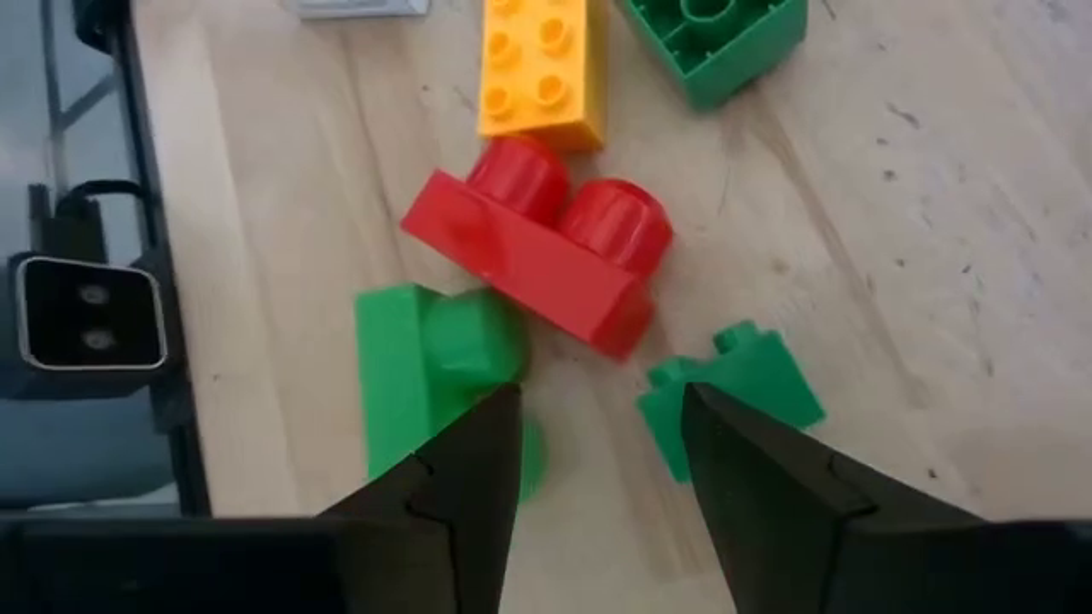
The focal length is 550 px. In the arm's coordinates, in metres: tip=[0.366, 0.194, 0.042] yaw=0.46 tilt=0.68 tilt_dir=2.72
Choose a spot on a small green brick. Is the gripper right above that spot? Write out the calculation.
Small green brick: at (753, 372)
Where the gripper would land: (627, 402)
Gap right in the picture ≈ 0.027 m
Gap up in the picture ≈ 0.007 m
Picture right, in the arm's axes = (cos(yaw), sin(yaw)) = (cos(0.46), sin(0.46)) = (0.896, 0.444)
Picture up, in the arm's axes = (-sin(yaw), cos(yaw)) = (-0.444, 0.896)
Move = gap right × picture right + gap up × picture up = 0.027 × (0.896, 0.444) + 0.007 × (-0.444, 0.896) = (0.021, 0.018) m
Goal = tip + move = (0.366, 0.194) + (0.021, 0.018) = (0.387, 0.212) m
Distance to move = √(0.021² + 0.018²) = 0.028 m
Lined up (within 0.02 m)? 0.028 ≥ 0.02, so no
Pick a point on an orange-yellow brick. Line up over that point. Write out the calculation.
Orange-yellow brick: at (543, 34)
Where the gripper would land: (627, 402)
Gap right in the picture ≈ -0.021 m
Gap up in the picture ≈ 0.097 m
Picture right, in the arm's axes = (cos(yaw), sin(yaw)) = (cos(0.46), sin(0.46)) = (0.896, 0.444)
Picture up, in the arm's axes = (-sin(yaw), cos(yaw)) = (-0.444, 0.896)
Move = gap right × picture right + gap up × picture up = -0.021 × (0.896, 0.444) + 0.097 × (-0.444, 0.896) = (-0.062, 0.078) m
Goal = tip + move = (0.366, 0.194) + (-0.062, 0.078) = (0.304, 0.272) m
Distance to move = √((-0.062)² + 0.078²) = 0.100 m
Lined up before moving (within 0.02 m)? 0.100 ≥ 0.02, so no
